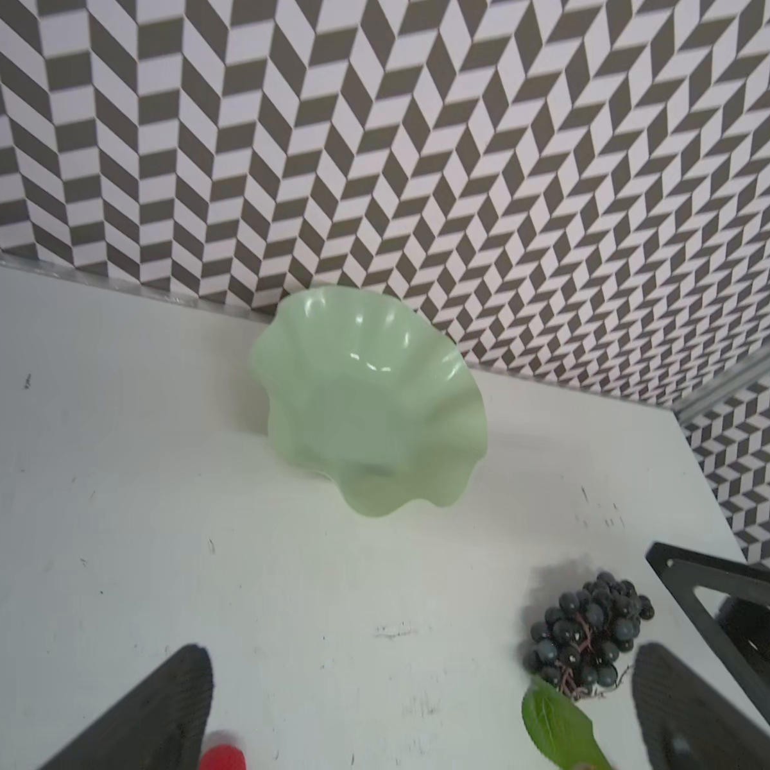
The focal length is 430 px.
<question>Coming at the green leaf from the side nearest the gripper: is that from the left or right in the image?</question>
<answer>left</answer>
<question>Would panning the wrist camera slightly left bring the green leaf nearer the image centre?</question>
<answer>no</answer>
